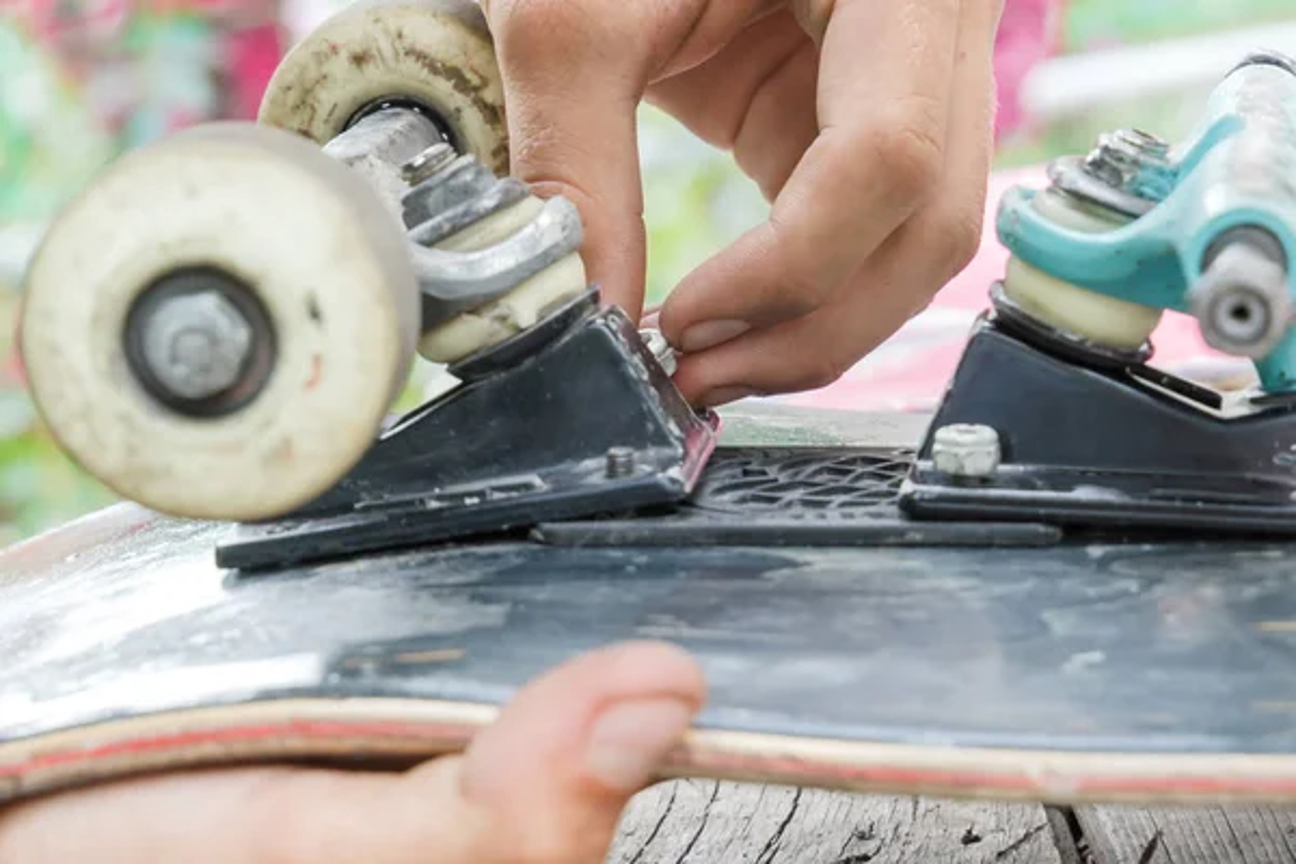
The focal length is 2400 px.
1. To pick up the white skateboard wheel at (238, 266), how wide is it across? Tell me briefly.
Around 2 in, I'd say.
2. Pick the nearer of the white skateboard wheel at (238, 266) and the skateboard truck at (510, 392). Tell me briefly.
I'd say the white skateboard wheel.
